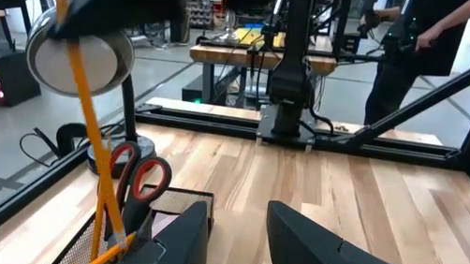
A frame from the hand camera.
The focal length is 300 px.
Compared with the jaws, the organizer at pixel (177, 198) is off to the left.
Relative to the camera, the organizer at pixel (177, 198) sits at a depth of 43.8 cm.
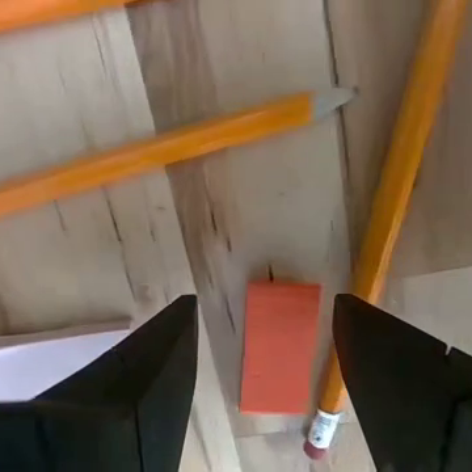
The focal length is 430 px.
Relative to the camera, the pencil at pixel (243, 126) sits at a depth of 10.1 cm.
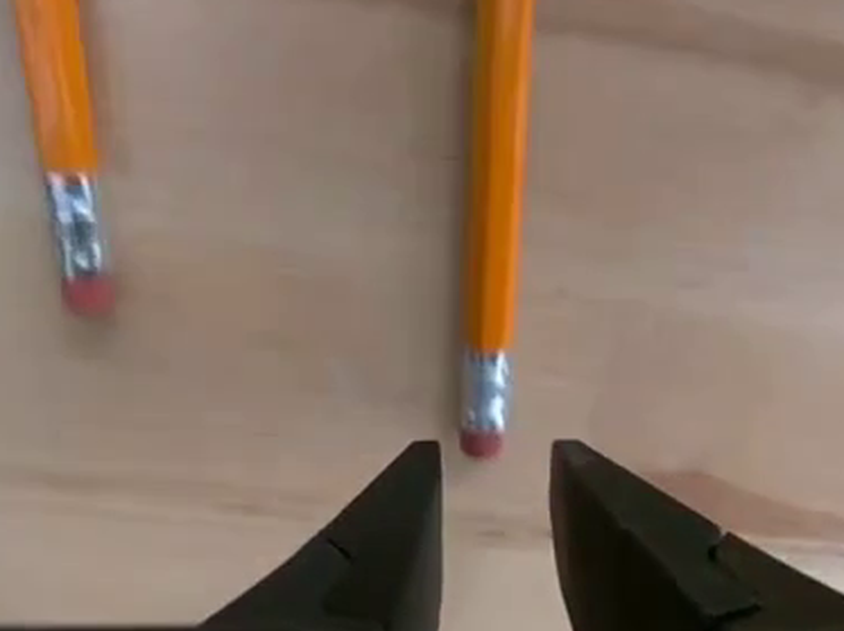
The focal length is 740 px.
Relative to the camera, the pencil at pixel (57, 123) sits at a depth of 9.3 cm.
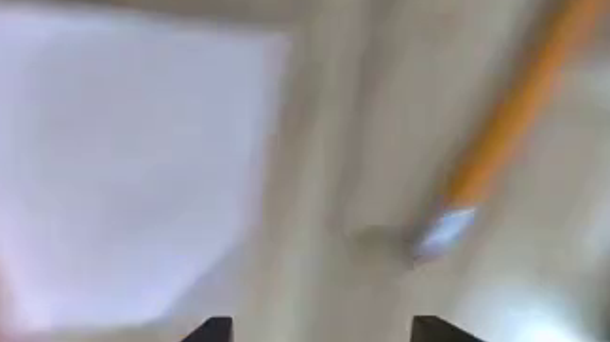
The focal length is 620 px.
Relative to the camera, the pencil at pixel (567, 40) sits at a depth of 16.3 cm.
